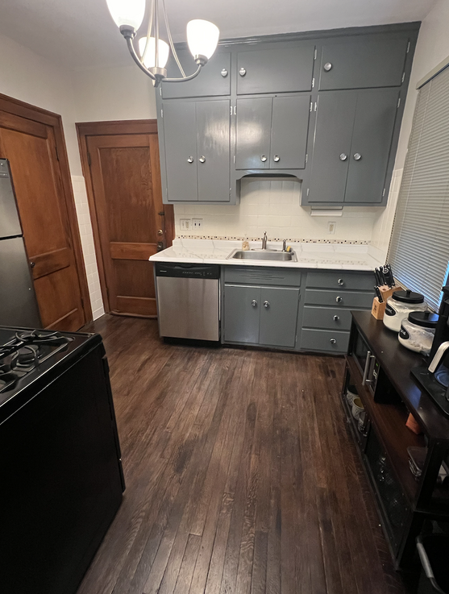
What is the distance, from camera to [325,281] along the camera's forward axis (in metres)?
2.40

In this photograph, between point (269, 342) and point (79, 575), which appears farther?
point (269, 342)

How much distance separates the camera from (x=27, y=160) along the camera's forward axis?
7.84 ft

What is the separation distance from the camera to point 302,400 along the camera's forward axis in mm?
2114

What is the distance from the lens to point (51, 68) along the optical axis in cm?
255

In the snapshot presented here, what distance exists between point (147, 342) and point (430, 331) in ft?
7.89

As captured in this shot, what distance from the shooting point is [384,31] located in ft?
6.60

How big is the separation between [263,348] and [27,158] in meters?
2.77

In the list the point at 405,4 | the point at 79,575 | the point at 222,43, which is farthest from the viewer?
the point at 222,43

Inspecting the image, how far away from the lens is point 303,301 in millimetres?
2494

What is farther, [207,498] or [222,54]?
[222,54]

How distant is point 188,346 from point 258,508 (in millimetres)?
1652

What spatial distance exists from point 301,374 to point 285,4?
2722 millimetres

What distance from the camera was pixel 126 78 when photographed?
2701mm

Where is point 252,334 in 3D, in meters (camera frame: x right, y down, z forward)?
(0.27, 0.35, 2.70)

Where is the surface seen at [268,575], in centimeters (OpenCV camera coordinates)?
(18, 112, 117)

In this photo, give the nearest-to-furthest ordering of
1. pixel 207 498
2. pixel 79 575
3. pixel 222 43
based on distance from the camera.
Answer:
pixel 79 575
pixel 207 498
pixel 222 43

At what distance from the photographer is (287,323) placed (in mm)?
2599

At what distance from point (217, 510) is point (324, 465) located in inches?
25.6

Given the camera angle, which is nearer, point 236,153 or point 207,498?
point 207,498

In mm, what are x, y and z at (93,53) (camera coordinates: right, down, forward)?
(-1184, -2215, 2419)

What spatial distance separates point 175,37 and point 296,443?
3.21m

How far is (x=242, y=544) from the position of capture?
1.26 m
